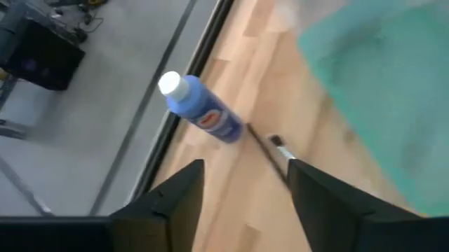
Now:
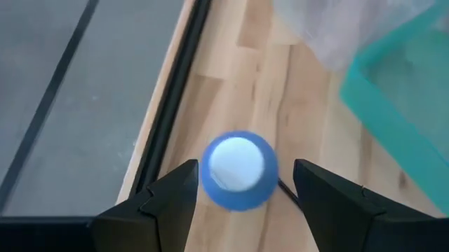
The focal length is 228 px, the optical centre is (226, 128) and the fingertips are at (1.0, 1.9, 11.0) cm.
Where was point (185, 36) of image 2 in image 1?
[208, 29]
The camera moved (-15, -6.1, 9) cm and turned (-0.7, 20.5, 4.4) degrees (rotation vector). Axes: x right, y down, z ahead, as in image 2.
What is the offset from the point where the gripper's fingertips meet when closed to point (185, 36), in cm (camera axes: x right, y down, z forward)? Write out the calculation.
In image 1: (208, 29)
Lens distortion: small
With the camera's turn undone = (208, 29) rotated by (0.7, -20.5, -4.4) degrees = (110, 20)
Parallax in x = 110 − 185 = -75 px
Pixels from centre = 110 − 226 = -116 px
Depth = (focal length × move right − pixels from centre × move ahead) ÷ parallax = (228 × (-15) − (-116) × 9) ÷ (-75) = (-3420 − (-1044)) ÷ (-75) = -2376 ÷ (-75) = 31.7 cm
Right of the camera = (x − centre x) × depth ÷ focal length = (185 − 226) × 31.7 ÷ 228 = -5.7 cm
Down from the camera = (y − centre y) × depth ÷ focal length = (36 − 128) × 31.7 ÷ 228 = -12.8 cm
From the fingertips = (right, down, depth) − fingertips = (-5.7, -12.8, 31.7) − (1.0, 1.9, 11.0) = (-6.7, -14.7, 20.7) cm
Between the fingers? no
